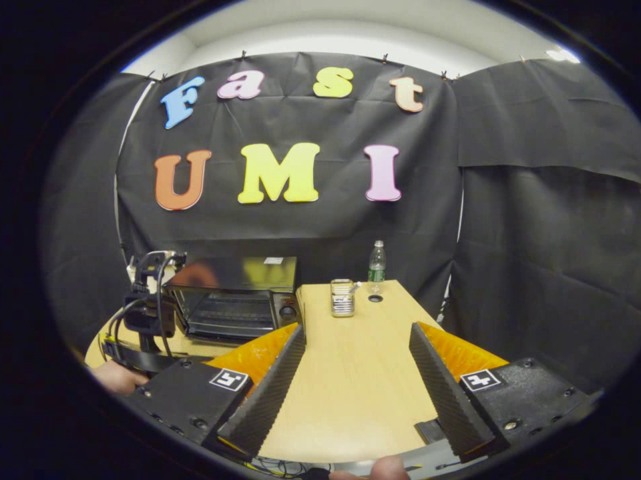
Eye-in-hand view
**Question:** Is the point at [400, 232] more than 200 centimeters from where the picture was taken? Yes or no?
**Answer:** no

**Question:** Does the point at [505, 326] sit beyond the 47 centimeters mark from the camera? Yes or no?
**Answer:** yes

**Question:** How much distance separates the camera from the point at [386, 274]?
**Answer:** 99.5 centimeters

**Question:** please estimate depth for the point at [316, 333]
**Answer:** 54.2 centimeters

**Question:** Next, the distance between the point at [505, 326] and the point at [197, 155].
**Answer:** 165.9 centimeters

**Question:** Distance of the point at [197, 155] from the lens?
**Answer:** 79.3 centimeters

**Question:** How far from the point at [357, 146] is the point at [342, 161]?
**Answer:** 11.4 centimeters

